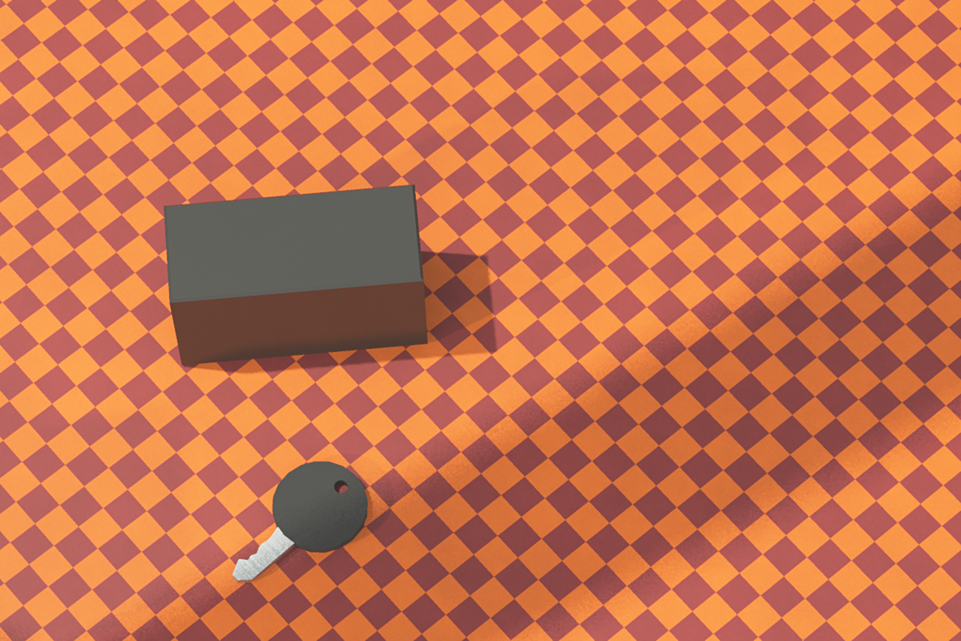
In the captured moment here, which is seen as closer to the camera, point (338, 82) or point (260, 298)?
point (260, 298)

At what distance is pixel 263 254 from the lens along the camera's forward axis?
3.594 feet

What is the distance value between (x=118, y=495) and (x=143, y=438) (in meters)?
0.019

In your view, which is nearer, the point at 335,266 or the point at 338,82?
the point at 335,266

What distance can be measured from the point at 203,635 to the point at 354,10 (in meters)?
0.206

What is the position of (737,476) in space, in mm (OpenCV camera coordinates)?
(73, 44, 1110)

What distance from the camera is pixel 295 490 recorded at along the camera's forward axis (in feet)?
3.632

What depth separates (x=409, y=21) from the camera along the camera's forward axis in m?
1.177

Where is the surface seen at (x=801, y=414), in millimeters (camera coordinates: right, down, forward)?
(92, 27, 1118)

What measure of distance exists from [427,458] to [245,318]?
0.217 ft

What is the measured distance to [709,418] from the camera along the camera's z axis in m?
1.118

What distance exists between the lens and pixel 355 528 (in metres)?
1.102

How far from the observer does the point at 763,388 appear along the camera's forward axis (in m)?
1.122

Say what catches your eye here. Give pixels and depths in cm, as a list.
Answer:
- box (296, 274): 109.3 cm

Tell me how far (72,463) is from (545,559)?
0.139m

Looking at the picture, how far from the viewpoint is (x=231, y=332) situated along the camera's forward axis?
3.644ft

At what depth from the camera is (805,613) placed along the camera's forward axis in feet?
3.581
